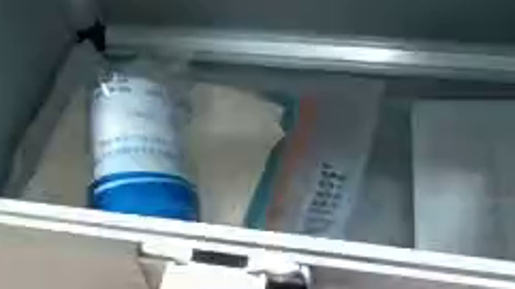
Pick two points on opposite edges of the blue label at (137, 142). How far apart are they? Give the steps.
Physical size ≈ 3.1 cm
Edge pixels: (90, 142), (184, 142)
Size in pixels = 184 - 90 = 94 px
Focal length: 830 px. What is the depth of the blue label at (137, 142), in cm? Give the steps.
Depth = focal length · physical size / size in pixels = 830 · 3.1 / 94 = 27.4 cm
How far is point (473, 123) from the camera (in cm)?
29.6
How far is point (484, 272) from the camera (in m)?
0.137
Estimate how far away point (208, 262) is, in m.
0.152
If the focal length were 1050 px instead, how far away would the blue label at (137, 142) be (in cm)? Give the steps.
Depth = focal length · physical size / size in pixels = 1050 · 3.1 / 94 = 34.6 cm
